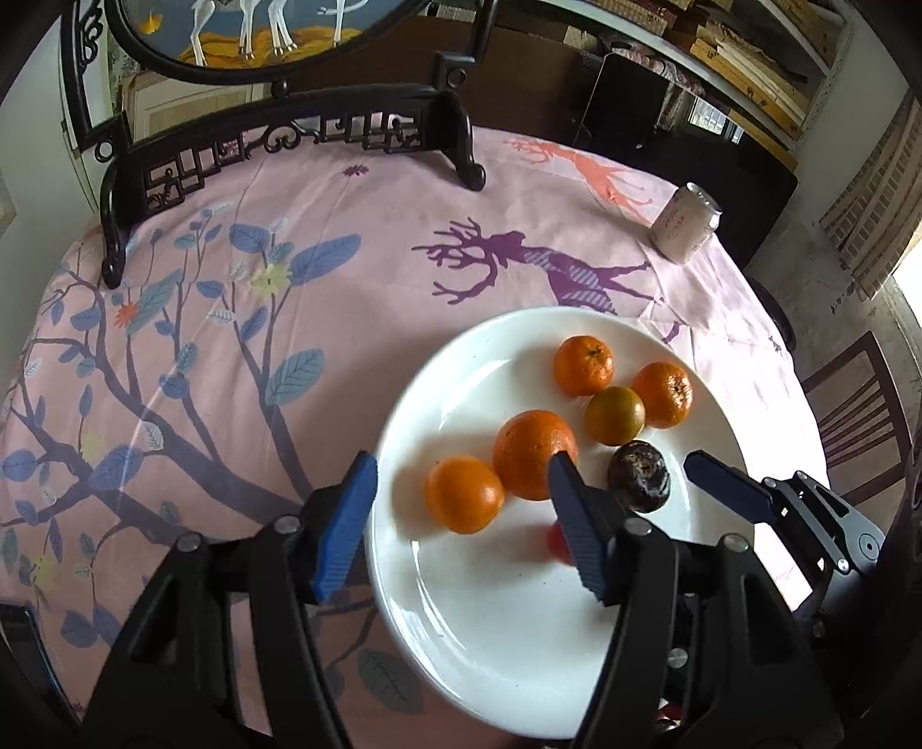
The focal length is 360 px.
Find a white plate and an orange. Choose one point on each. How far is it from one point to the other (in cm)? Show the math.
White plate: pixel (501, 625), depth ≈ 14.0 cm
Orange: pixel (526, 443), depth ≈ 15.4 cm
Difference across the image ≈ 9.4 cm
Depth difference = 15.4 − 14.0 = 1.4 cm
Total distance = √(difference across the image² + depth difference²) = √(9.4² + 1.4²) = 9.5 cm
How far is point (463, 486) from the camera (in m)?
0.144
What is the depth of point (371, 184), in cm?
30.1
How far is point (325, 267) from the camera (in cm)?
23.3
